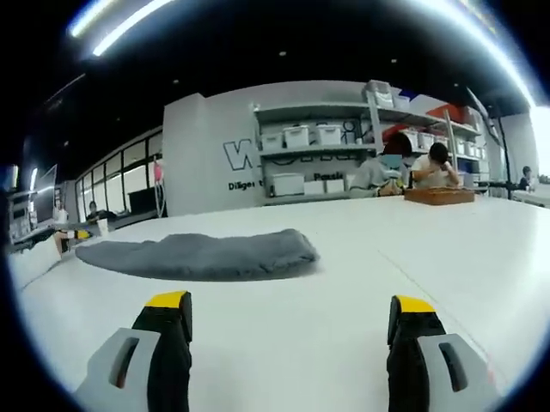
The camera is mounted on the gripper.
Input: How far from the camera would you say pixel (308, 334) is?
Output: approximately 0.4 feet
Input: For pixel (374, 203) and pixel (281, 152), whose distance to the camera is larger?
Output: pixel (281, 152)
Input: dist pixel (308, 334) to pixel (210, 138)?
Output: approximately 9.9 feet
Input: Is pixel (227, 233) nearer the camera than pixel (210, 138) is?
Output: yes
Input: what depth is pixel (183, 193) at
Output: approximately 8.7 feet
